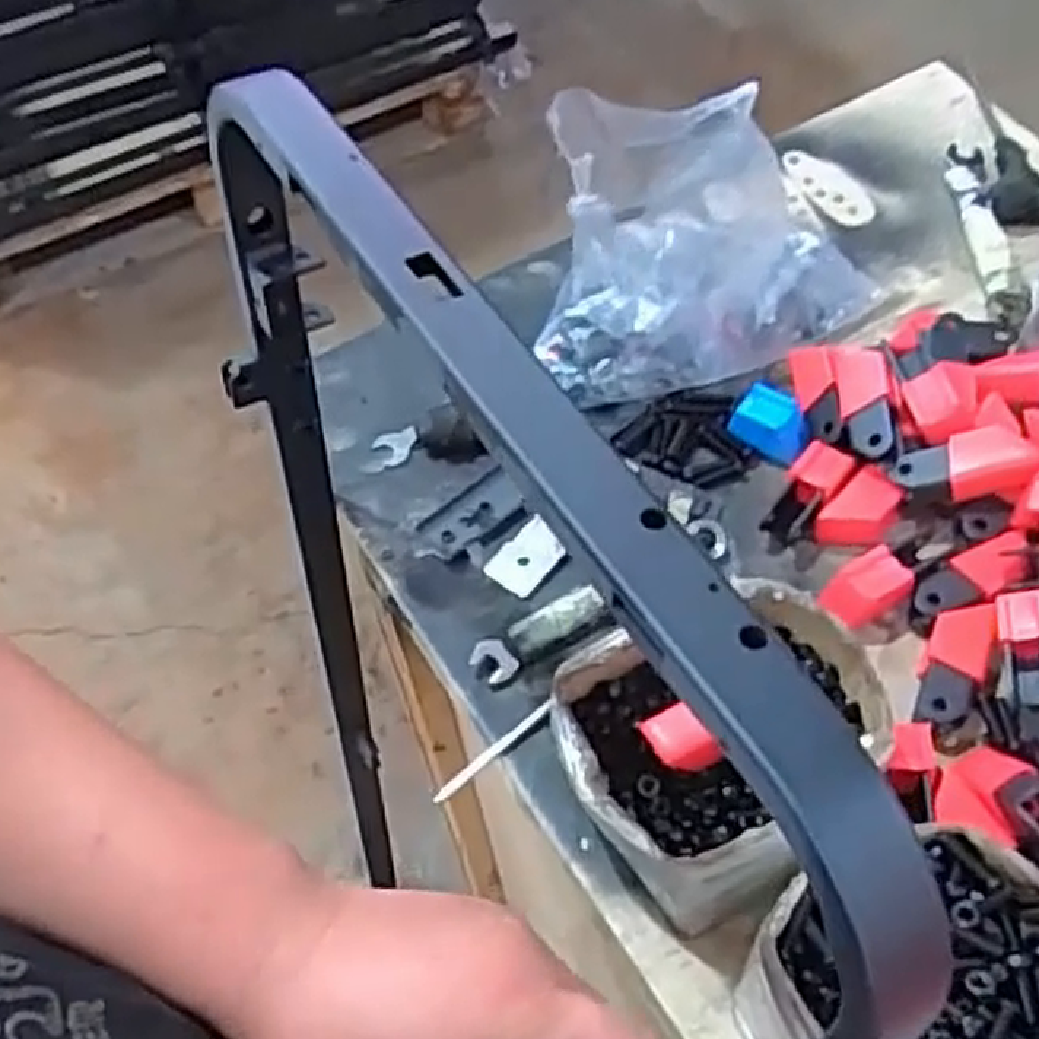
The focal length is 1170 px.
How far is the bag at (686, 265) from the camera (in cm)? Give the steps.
Endpoints: (555, 300), (876, 300)
Physical size ≈ 22.3 cm
Size in pixels = 876 − 555 = 321 px
Depth = focal length × physical size ÷ size in pixels = 1170 × 22.3 ÷ 321 = 81.3 cm
